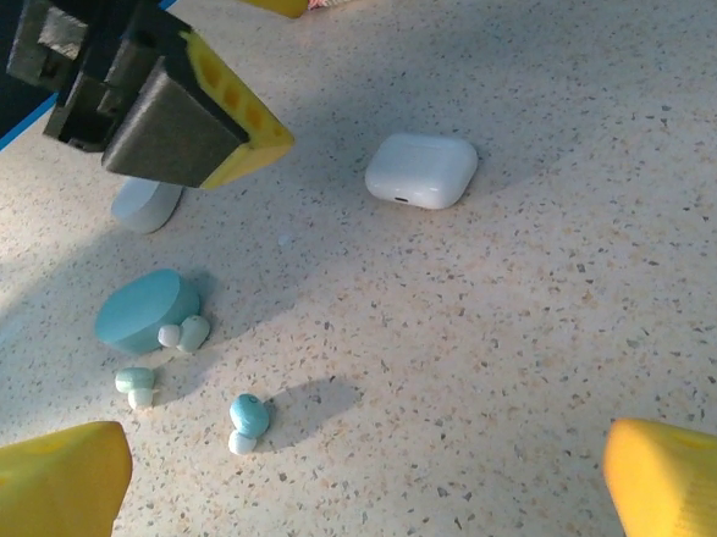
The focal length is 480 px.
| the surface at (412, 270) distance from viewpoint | 25cm |
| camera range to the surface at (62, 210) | 42cm |
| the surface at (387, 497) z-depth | 19cm |
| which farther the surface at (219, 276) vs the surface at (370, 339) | the surface at (219, 276) |
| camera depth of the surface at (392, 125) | 32cm |
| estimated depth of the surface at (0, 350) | 34cm |
